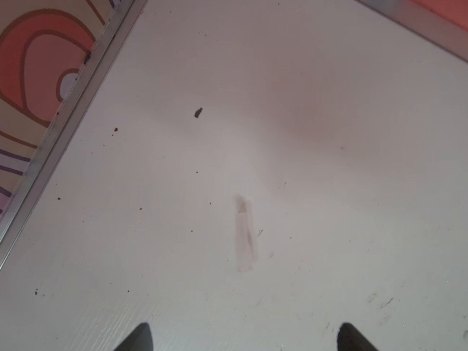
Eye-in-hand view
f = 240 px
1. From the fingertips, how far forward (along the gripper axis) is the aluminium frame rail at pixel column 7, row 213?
About 15.3cm
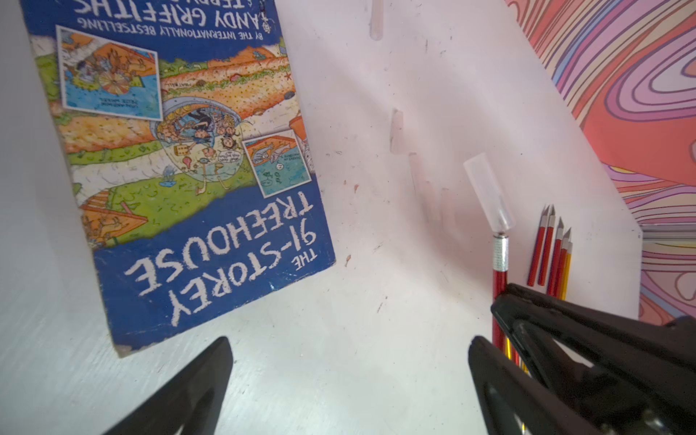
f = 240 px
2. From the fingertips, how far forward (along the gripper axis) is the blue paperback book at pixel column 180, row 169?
About 7.2cm
